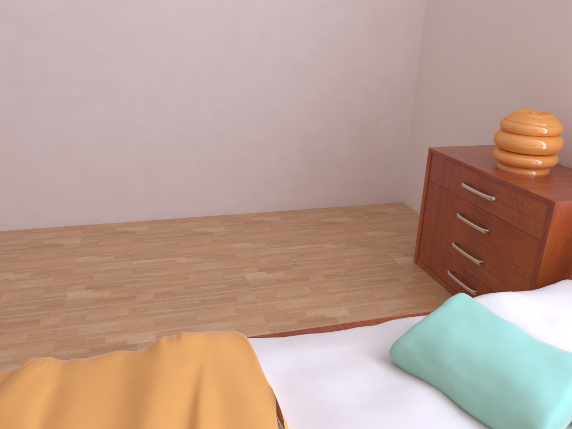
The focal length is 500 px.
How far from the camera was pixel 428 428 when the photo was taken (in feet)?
3.63

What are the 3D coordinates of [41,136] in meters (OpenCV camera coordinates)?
(-1.35, -0.43, 2.73)

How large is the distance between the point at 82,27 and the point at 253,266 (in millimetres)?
1543

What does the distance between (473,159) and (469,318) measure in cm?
109

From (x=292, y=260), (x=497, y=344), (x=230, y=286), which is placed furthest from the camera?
(x=292, y=260)

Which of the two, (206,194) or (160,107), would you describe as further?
(206,194)

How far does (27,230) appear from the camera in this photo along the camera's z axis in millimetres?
2870

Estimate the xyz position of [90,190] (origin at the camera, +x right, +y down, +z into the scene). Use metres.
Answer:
(-1.15, -0.14, 2.91)

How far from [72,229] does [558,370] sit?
8.51 feet

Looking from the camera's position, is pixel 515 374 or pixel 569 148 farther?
pixel 569 148

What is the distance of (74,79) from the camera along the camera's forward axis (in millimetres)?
2682

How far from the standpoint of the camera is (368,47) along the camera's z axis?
3068 millimetres

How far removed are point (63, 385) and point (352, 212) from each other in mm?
2364

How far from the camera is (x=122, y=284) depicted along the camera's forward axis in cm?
232

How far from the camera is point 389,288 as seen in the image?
7.73ft

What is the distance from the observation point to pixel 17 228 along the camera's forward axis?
287 cm

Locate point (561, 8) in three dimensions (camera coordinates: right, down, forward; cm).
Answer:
(117, -88, 210)

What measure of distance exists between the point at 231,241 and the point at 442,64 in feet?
5.34

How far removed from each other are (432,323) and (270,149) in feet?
6.58

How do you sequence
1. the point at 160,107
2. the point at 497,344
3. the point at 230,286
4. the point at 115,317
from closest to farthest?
the point at 497,344
the point at 115,317
the point at 230,286
the point at 160,107

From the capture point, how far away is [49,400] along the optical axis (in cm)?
116

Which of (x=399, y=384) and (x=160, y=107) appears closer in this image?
(x=399, y=384)

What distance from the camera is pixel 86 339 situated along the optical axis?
6.27 feet
